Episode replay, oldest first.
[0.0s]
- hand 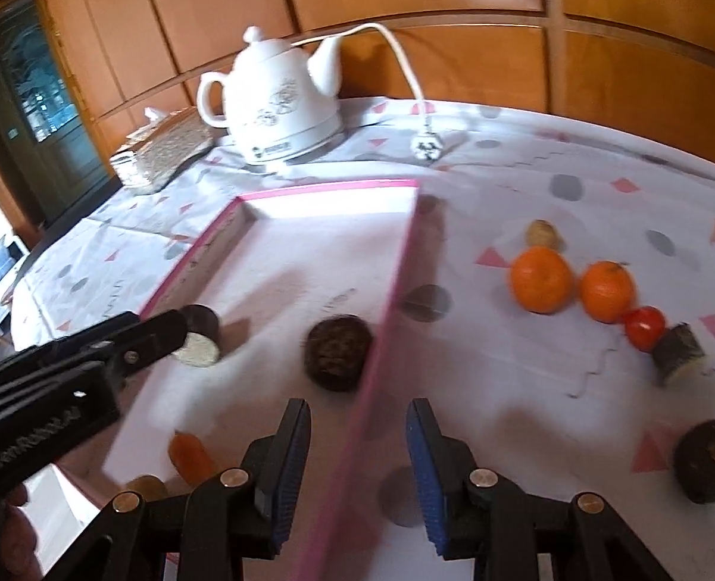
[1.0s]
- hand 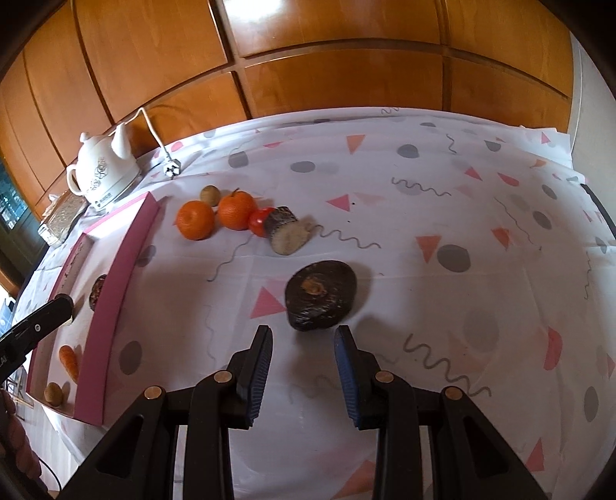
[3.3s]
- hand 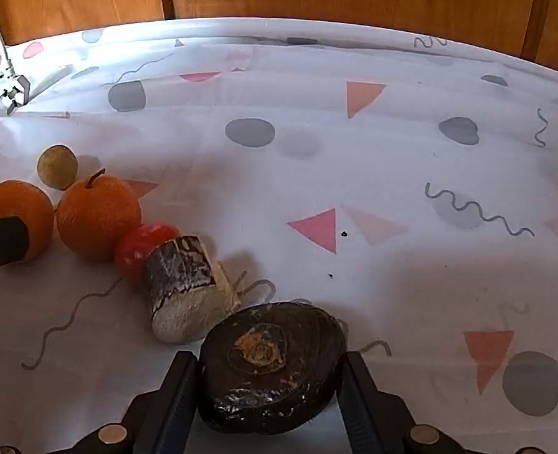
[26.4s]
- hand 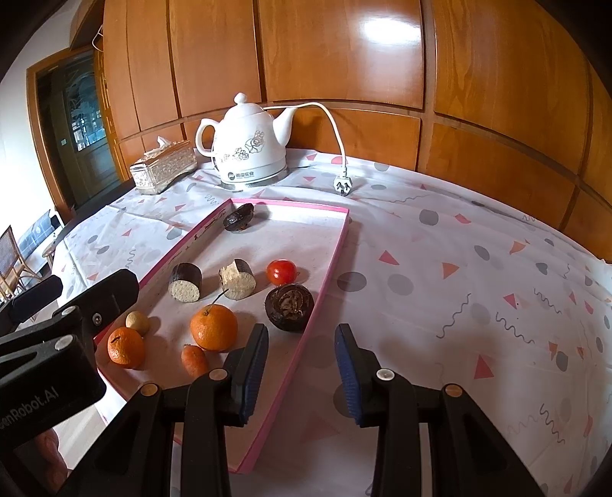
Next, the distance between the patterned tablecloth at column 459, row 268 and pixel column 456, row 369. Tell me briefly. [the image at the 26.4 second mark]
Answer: Straight line: 14.5 centimeters.
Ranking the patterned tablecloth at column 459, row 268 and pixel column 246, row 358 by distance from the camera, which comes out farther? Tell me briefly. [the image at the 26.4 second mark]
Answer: the patterned tablecloth at column 459, row 268
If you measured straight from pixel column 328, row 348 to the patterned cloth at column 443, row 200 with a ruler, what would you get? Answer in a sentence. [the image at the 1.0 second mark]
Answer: That's roughly 18.8 centimeters.
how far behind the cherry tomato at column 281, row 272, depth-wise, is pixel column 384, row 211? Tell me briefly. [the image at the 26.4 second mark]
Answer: Roughly 9.7 centimeters.
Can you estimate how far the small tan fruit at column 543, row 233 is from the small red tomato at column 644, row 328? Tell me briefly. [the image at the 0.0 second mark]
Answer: Estimated: 10.0 centimeters.
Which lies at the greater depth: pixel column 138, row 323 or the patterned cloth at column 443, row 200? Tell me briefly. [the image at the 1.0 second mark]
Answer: The patterned cloth at column 443, row 200.
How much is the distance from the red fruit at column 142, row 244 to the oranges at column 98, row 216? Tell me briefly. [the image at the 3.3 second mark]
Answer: 2.7 centimeters
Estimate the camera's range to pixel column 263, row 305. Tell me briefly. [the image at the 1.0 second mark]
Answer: 16.8 centimeters or so.
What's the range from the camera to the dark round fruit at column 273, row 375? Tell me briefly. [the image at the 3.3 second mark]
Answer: 10.0 centimeters.
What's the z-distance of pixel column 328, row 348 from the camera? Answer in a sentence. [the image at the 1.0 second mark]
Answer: It's roughly 14.0 centimeters from the lens.
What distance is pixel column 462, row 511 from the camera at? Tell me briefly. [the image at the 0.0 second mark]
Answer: Approximately 6.9 centimeters.
